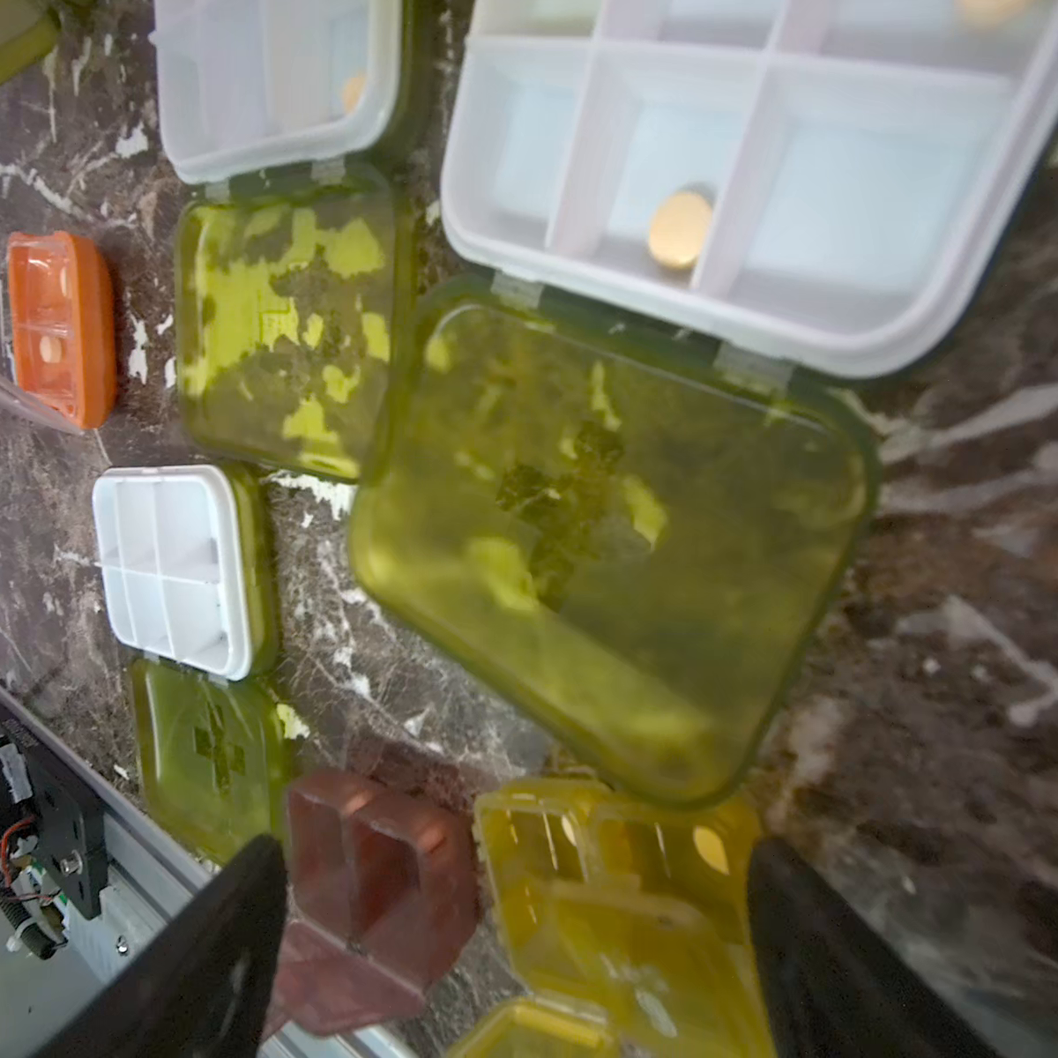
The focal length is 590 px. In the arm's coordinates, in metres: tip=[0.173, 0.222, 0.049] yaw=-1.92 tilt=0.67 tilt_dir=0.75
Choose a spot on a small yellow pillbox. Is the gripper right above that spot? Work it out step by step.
Small yellow pillbox: at (624, 896)
Going straight down, the gripper lands at: (598, 779)
Offset right in the picture ~ 0.010 m
Offset up in the picture ~ -0.015 m
Picture right, in the arm's axes = (cos(yaw), sin(yaw)) = (cos(-1.92), sin(-1.92)) = (-0.342, -0.940)
Picture up, in the arm's axes = (-sin(yaw), cos(yaw)) = (0.940, -0.342)
Move = offset right * picture right + offset up * picture up = 0.010 * (-0.342, -0.940) + (-0.015) * (0.940, -0.342) = (-0.018, -0.004) m
Target = tip + move = (0.173, 0.222) + (-0.018, -0.004) = (0.155, 0.218) m
Distance to move = sqrt((-0.018)**2 + (-0.004)**2) = 0.018 m
Lined up (within 0.02 m)? 0.018 < 0.02, so yes
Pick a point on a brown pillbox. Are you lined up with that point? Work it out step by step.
Brown pillbox: at (383, 880)
Going straight down, the gripper lands at: (598, 779)
Offset right in the picture ~ -0.064 m
Offset up in the picture ~ -0.052 m
Picture right, in the arm's axes = (cos(yaw), sin(yaw)) = (cos(-1.92), sin(-1.92)) = (-0.342, -0.940)
Picture up, in the arm's axes = (-sin(yaw), cos(yaw)) = (0.940, -0.342)
Move = offset right * picture right + offset up * picture up = -0.064 * (-0.342, -0.940) + (-0.052) * (0.940, -0.342) = (-0.027, 0.078) m
Target = tip + move = (0.173, 0.222) + (-0.027, 0.078) = (0.146, 0.300) m
Distance to move = sqrt((-0.027)**2 + 0.078**2) = 0.083 m
Lined up (within 0.02 m)? 0.083 >= 0.02, so no
